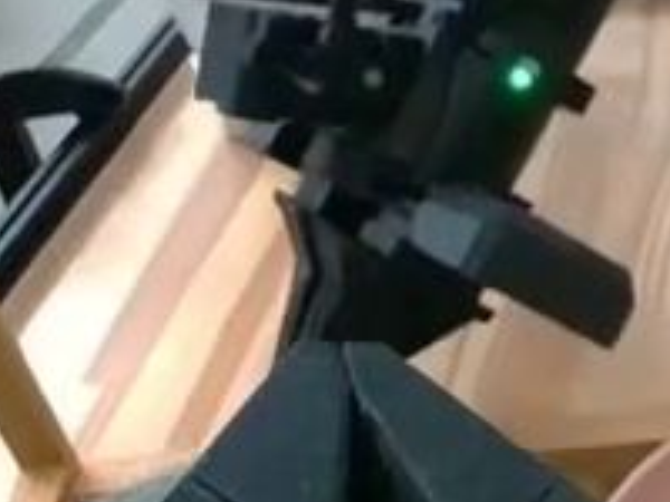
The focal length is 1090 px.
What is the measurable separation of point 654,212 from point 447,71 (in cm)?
18.4

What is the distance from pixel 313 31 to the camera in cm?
31.3

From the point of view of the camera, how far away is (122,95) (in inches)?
24.21

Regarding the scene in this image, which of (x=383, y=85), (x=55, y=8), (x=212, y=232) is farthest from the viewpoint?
(x=55, y=8)

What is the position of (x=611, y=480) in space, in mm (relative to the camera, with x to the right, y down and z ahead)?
(92, 77, 376)

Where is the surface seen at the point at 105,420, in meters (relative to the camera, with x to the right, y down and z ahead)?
(-0.096, 0.070, 0.451)

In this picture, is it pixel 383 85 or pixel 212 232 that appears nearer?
pixel 383 85

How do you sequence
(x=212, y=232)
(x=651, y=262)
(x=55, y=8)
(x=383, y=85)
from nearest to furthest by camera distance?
(x=383, y=85) < (x=651, y=262) < (x=212, y=232) < (x=55, y=8)

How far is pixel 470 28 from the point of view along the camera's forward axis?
33.3 centimetres

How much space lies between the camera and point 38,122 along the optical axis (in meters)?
0.636

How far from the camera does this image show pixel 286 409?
0.086 meters

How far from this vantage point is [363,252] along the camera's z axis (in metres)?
0.342

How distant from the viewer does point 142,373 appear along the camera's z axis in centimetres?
46.9

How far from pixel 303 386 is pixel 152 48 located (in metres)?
0.598

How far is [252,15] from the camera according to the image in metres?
0.318

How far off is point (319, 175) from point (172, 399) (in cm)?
14.2

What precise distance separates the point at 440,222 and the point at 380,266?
54 millimetres

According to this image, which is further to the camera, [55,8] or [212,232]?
[55,8]

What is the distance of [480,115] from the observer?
1.102 feet

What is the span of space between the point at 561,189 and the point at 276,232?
0.441 feet

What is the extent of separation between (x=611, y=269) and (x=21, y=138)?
1.412 feet

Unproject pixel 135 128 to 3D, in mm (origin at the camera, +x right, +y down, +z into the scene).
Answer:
(-117, -72, 627)
